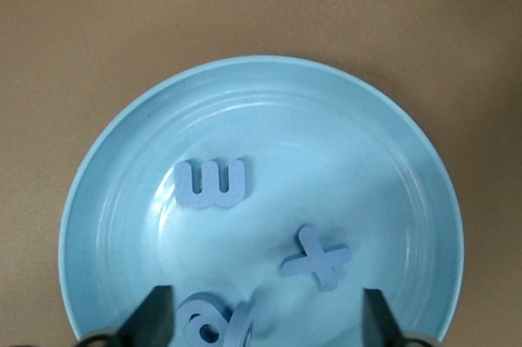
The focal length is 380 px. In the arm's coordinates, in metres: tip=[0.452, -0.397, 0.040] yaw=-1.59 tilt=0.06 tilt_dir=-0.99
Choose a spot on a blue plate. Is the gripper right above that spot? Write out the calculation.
Blue plate: pixel (340, 163)
Spot straight below the gripper: (269, 278)
Offset right in the image ≈ 0.039 m
Offset up in the image ≈ 0.062 m
Image right, in the arm's axes = (cos(yaw), sin(yaw)) = (cos(-1.59), sin(-1.59)) = (-0.019, -1.000)
Image up, in the arm's axes = (-sin(yaw), cos(yaw)) = (1.000, -0.019)
Move = offset right × image right + offset up × image up = 0.039 × (-0.019, -1.000) + 0.062 × (1.000, -0.019) = (0.061, -0.040) m
Goal = tip + move = (0.452, -0.397) + (0.061, -0.040) = (0.513, -0.437) m
Distance to move = √(0.061² + (-0.040)²) = 0.073 m
Lined up (within 0.02 m)? 0.073 ≥ 0.02, so no
